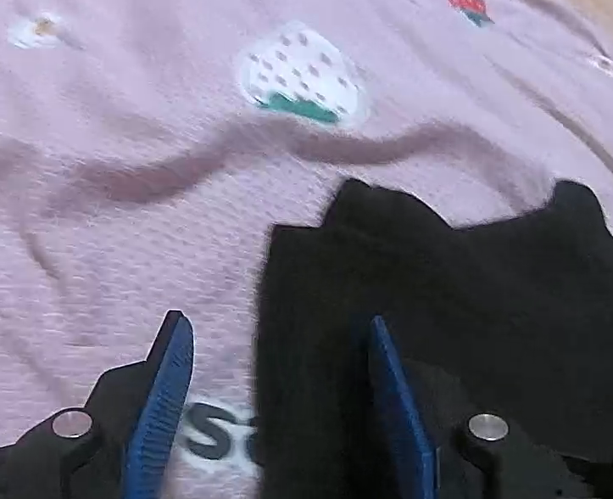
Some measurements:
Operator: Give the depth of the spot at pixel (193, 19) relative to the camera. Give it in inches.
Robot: 9.2 in from the camera.
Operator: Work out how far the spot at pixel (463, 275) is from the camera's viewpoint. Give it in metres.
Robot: 0.164 m.
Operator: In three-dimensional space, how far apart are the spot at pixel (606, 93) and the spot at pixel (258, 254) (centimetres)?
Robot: Best guess: 36.2 cm.
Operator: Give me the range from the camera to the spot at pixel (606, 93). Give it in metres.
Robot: The spot at pixel (606, 93) sits about 0.377 m away.
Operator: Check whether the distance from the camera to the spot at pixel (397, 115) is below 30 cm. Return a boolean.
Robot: true
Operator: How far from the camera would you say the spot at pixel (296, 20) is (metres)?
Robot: That's 0.254 m.
